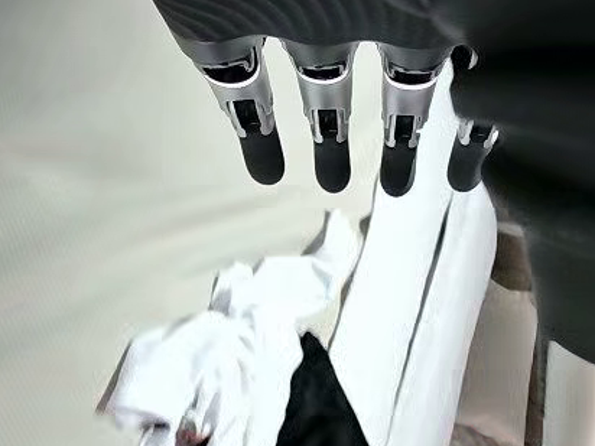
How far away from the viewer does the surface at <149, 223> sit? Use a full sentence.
From the viewpoint of this photo, the surface at <149, 223> is 39.2 centimetres away.
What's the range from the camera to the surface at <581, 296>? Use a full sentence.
The camera is separated from the surface at <581, 296> by 5.9 centimetres.
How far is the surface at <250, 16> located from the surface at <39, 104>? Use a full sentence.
The segment joining the surface at <250, 16> and the surface at <39, 104> has a length of 32.5 centimetres.
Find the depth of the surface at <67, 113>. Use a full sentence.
The range from the camera to the surface at <67, 113> is 36.8 centimetres.
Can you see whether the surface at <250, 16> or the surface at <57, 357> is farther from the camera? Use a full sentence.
In this photo, of the surface at <250, 16> and the surface at <57, 357>, the more distant one is the surface at <57, 357>.
